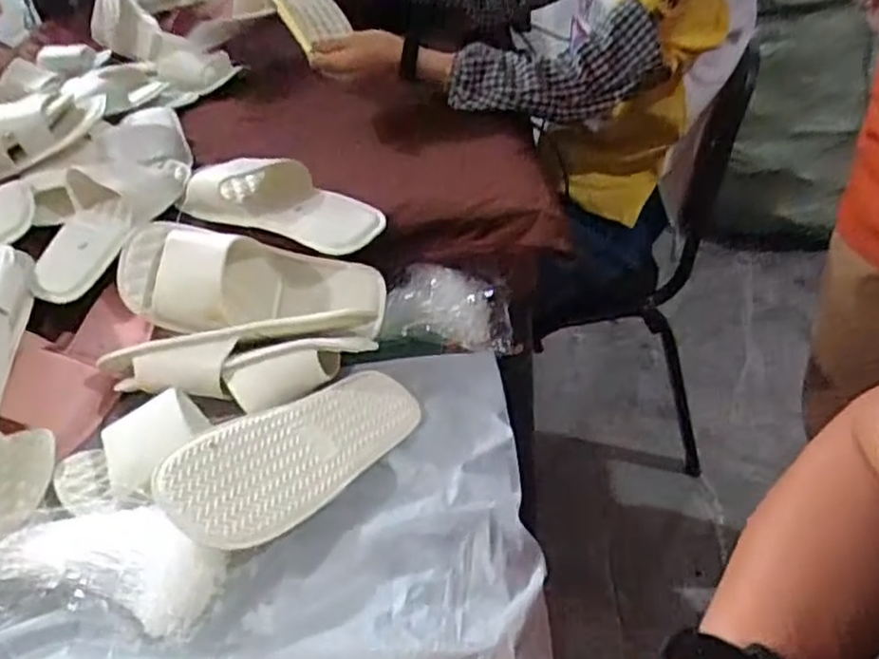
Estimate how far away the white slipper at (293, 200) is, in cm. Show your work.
Edges: (192, 175), (384, 228)
Real size parallel to the image plane ≈ 21.6 cm
Apparent size = sqrt((384 - 192)^2 + (228 - 175)^2) = 199 px
Focal length ≈ 730 px
Depth = focal length * real size / apparent size = 730 * 21.6 / 199 = 79.2 cm
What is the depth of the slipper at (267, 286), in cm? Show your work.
Edges: (117, 267), (383, 316)
Real size parallel to the image plane ≈ 27.4 cm
Apparent size = sqrt((383 - 117)^2 + (316 - 267)^2) = 270 px
Depth = focal length * real size / apparent size = 730 * 27.4 / 270 = 74.1 cm
